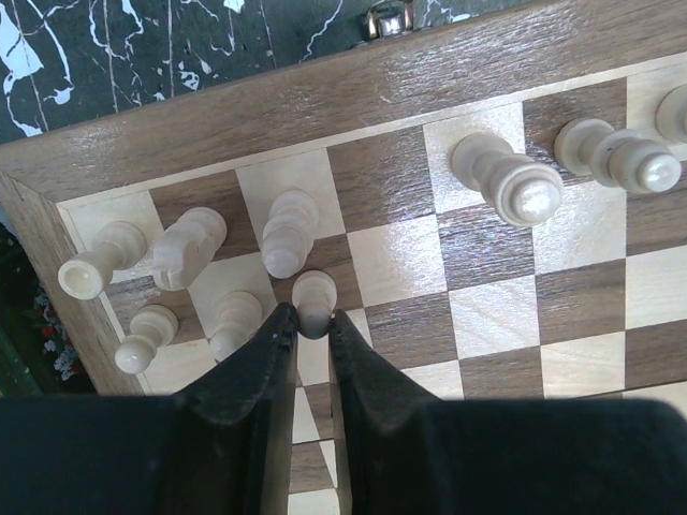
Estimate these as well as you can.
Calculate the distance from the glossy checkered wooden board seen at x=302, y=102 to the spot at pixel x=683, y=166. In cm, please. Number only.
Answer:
12
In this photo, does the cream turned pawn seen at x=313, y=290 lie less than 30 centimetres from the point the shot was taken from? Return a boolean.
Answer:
True
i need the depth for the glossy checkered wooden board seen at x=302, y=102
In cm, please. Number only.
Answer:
14
